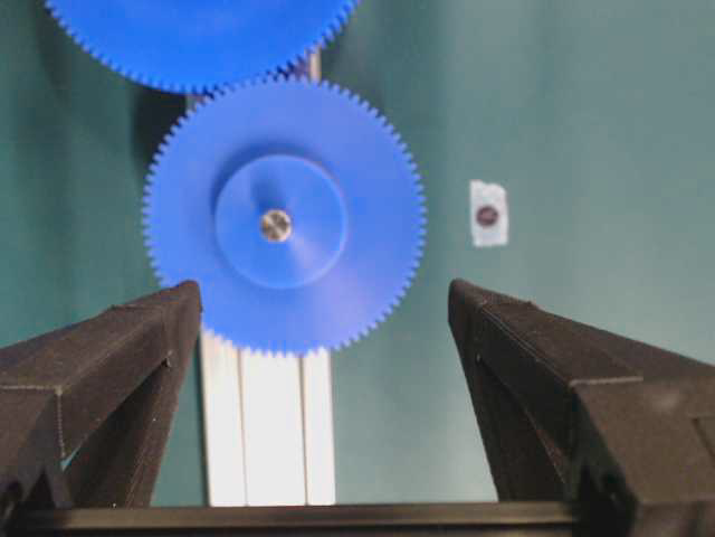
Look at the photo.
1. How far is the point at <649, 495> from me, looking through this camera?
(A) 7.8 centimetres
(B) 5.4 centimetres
(A)
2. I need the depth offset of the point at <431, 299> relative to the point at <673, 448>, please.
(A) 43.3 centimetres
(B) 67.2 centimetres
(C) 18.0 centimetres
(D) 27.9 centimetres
(D)
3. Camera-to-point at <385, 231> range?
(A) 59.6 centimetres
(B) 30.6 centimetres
(B)
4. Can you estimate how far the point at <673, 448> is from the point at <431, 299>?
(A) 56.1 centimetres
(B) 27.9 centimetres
(B)
